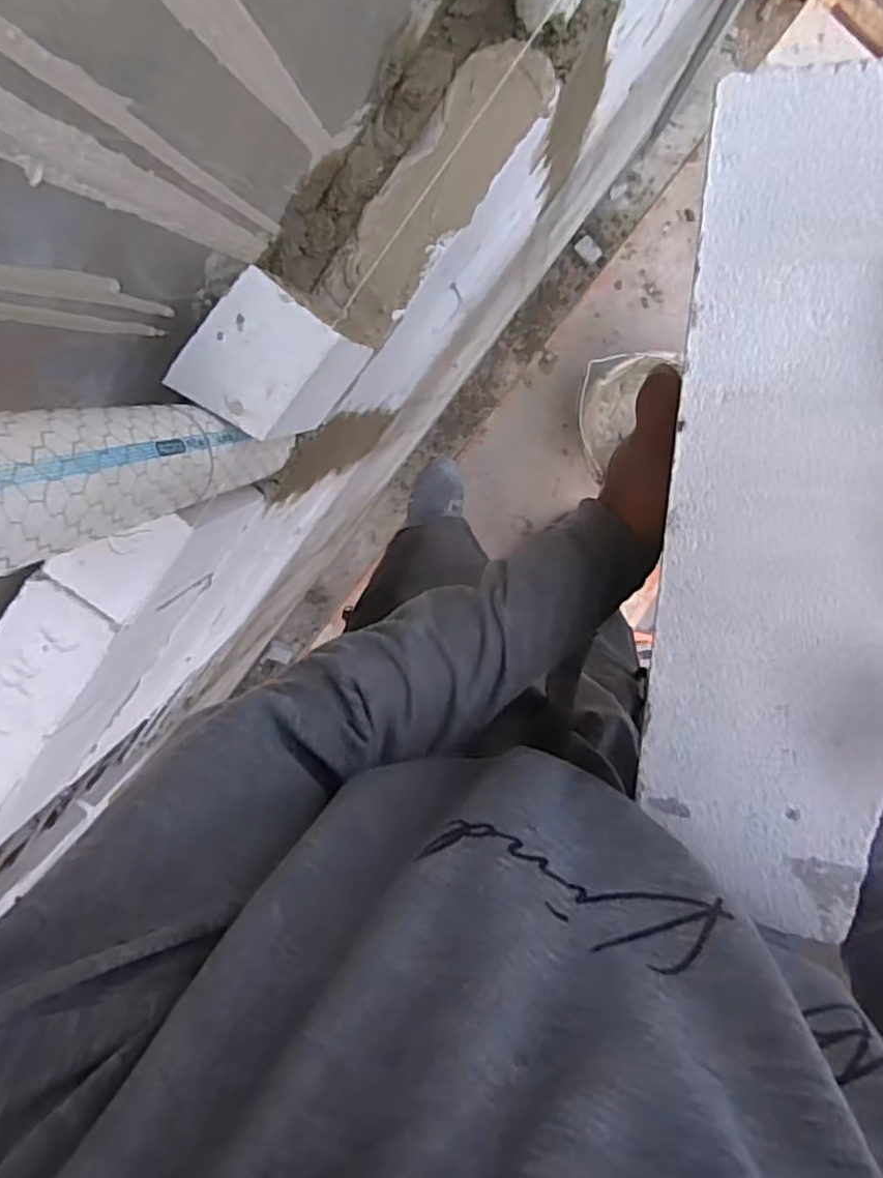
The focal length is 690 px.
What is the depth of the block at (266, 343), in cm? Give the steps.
Edges: (203, 319), (331, 412)
True span ≈ 15.5 cm
Span in pixels = √((331 - 203)² + (412 - 319)²) = 158 px
Distance = focal length · true span / span in pixels = 690 · 15.5 / 158 = 67.7 cm
